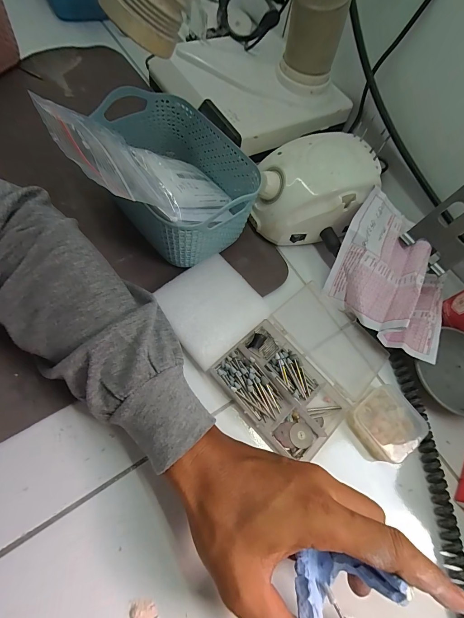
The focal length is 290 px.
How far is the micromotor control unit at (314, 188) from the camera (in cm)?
33.7
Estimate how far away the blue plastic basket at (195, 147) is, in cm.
30.4
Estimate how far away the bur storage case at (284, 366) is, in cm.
28.6
